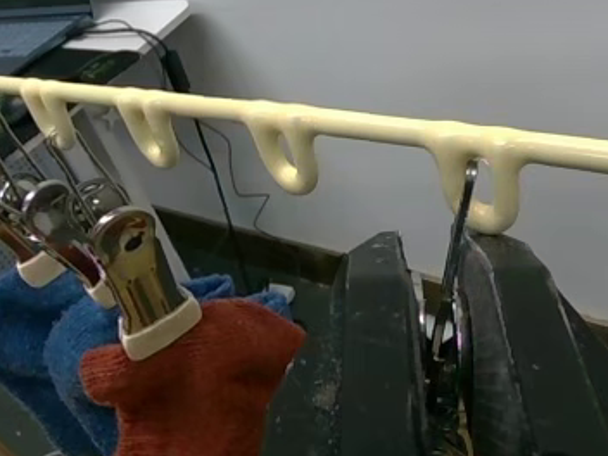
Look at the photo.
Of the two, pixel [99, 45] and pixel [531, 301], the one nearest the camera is pixel [531, 301].
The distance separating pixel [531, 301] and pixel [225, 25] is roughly 104.2 cm.
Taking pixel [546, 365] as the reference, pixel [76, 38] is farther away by 94.7 cm.
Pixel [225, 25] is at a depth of 105.2 cm.
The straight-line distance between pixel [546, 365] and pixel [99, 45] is 100.2 cm.
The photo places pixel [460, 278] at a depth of 8.6 cm.
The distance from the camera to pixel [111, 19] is 103.2 cm.
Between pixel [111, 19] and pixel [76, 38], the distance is 6.0 cm.
